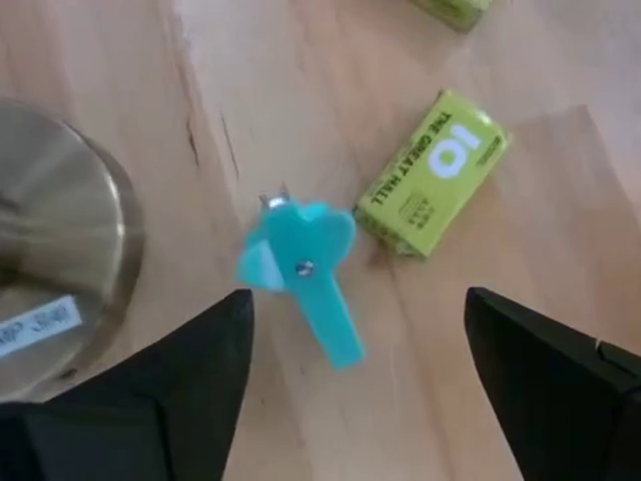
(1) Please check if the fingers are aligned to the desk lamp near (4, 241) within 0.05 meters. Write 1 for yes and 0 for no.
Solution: 0
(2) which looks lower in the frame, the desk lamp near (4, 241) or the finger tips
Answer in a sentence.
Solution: In the frame, the finger tips appear lower than the desk lamp near (4, 241).
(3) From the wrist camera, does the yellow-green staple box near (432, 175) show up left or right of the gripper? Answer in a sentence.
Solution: The yellow-green staple box near (432, 175) is positioned to the gripper's right.
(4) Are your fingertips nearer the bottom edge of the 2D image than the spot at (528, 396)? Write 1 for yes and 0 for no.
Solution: 0.
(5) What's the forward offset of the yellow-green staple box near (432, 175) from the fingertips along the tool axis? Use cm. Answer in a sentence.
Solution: To be level with the yellow-green staple box near (432, 175), the gripper must still advance 4.0 centimeters.
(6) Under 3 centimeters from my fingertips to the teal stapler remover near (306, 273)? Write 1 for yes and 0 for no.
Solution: 1
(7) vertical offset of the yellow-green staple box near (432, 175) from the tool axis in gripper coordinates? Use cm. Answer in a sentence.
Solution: The up/down offset of the yellow-green staple box near (432, 175) from the tool axis, in the end effector's frame, is 2.6 centimeters up.
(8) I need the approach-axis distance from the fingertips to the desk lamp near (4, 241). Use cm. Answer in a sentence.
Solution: To be level with the desk lamp near (4, 241), the gripper must still advance 1.8 centimeters.
